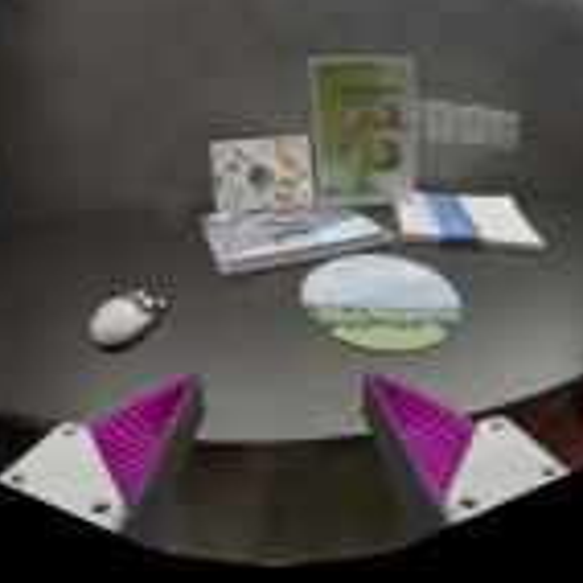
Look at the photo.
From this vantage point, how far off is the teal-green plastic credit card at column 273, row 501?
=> not in view
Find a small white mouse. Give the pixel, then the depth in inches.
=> column 129, row 318, 15.6 inches
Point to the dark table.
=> column 63, row 268
